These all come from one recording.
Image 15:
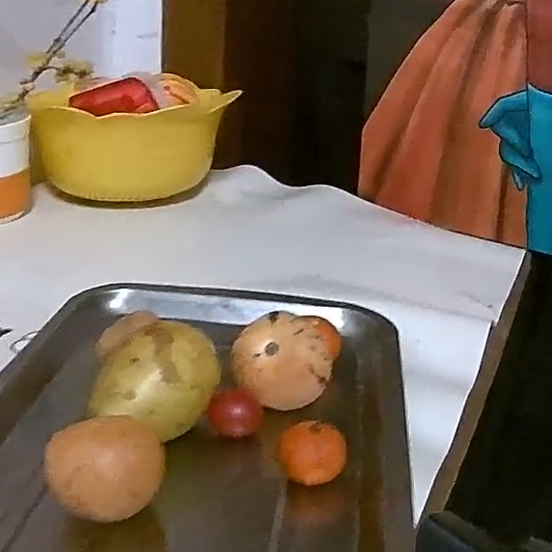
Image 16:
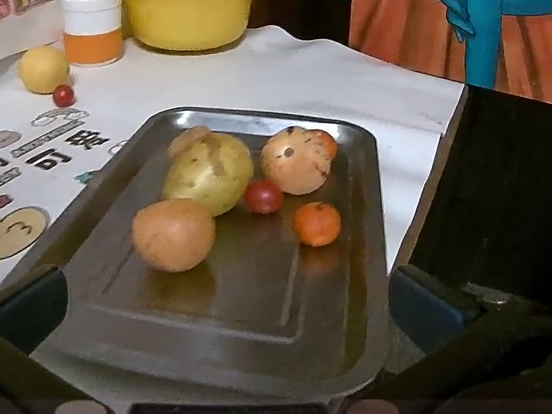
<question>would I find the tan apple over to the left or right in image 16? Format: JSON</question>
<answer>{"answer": "left"}</answer>
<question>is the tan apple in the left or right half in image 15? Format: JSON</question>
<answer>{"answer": "left"}</answer>
